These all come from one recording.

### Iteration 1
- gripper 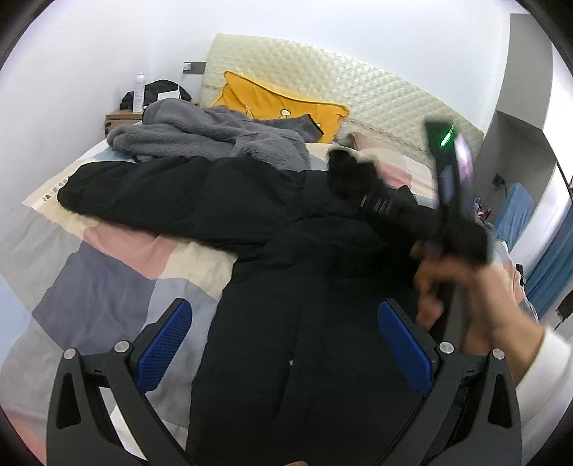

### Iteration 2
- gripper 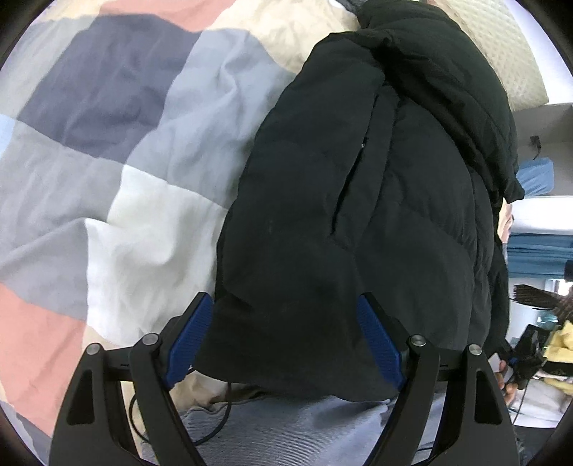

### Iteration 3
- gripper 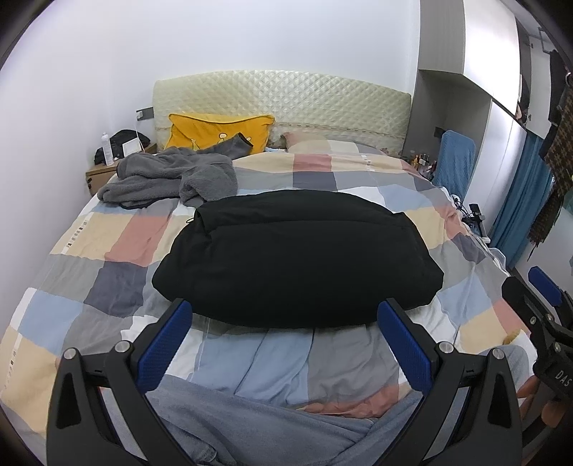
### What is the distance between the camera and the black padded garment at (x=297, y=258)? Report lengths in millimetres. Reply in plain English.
329 millimetres or so.

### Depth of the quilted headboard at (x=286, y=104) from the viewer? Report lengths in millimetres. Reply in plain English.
1173 millimetres or so.

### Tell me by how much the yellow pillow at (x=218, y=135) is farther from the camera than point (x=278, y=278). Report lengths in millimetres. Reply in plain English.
Around 799 millimetres, I think.

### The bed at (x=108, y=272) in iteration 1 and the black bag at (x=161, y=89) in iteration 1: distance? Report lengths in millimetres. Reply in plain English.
Just about 1310 millimetres.

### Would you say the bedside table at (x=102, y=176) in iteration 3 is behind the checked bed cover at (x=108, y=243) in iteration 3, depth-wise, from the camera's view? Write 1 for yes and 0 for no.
1

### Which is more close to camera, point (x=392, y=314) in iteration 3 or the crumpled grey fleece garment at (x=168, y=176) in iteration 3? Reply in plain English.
point (x=392, y=314) in iteration 3

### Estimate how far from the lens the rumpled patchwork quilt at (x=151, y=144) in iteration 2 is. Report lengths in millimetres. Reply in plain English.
It's roughly 191 millimetres from the lens.

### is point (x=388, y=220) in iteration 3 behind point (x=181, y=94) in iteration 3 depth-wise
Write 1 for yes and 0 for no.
0

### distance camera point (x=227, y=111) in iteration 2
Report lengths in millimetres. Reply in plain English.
Somewhere near 215 millimetres.

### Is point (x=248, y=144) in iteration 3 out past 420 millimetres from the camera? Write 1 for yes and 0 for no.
1

